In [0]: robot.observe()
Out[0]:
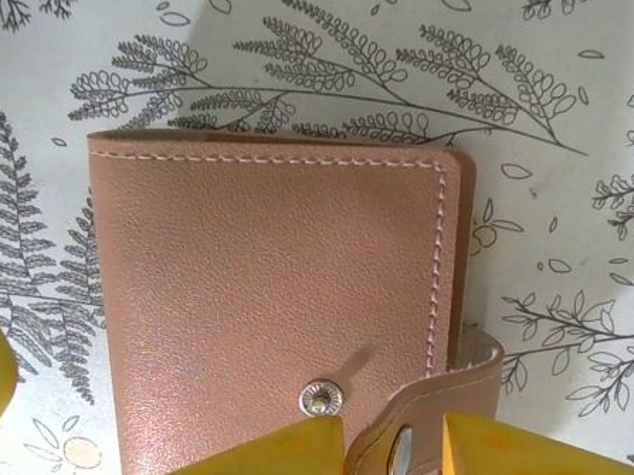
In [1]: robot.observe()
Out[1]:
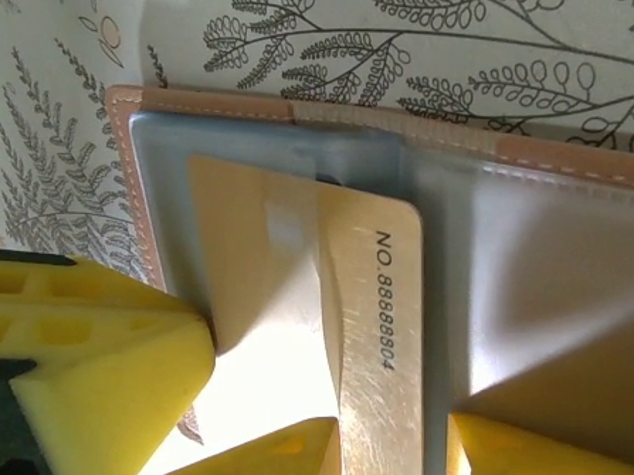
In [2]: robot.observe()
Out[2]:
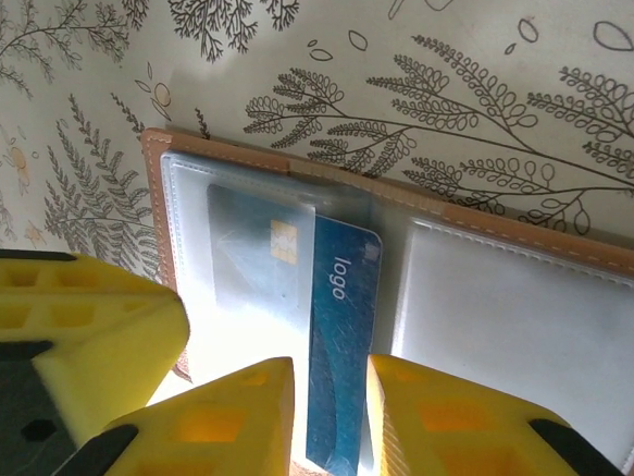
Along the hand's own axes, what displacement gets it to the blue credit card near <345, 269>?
0.4 cm right, 1.6 cm up and 1.8 cm forward

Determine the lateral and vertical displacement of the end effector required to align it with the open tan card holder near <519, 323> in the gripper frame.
3.9 cm right and 1.4 cm up

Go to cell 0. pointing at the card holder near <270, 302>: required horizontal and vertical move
2.4 cm left and 1.3 cm up

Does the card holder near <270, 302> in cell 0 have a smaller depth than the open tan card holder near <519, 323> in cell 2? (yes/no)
no

